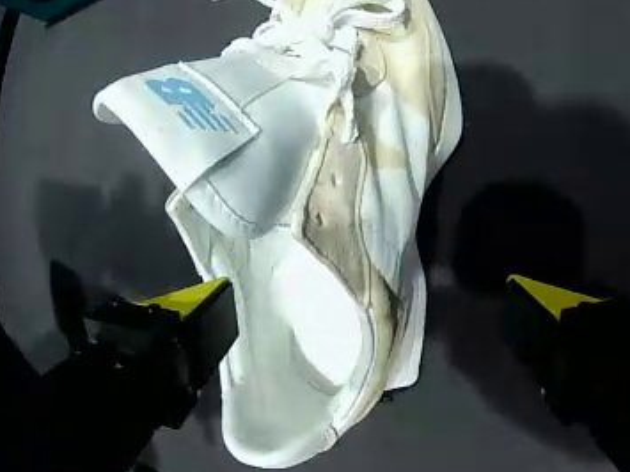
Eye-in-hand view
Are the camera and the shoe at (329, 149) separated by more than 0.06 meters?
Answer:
Yes.
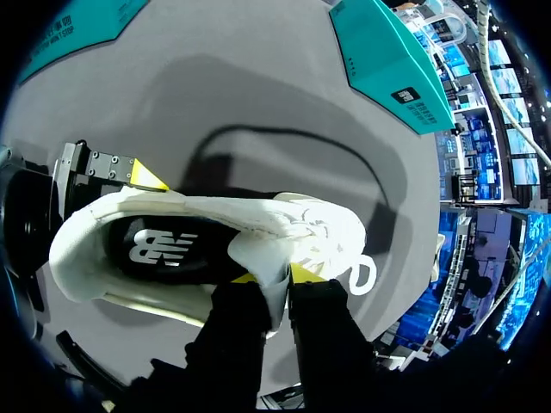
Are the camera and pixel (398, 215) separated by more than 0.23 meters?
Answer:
Yes.
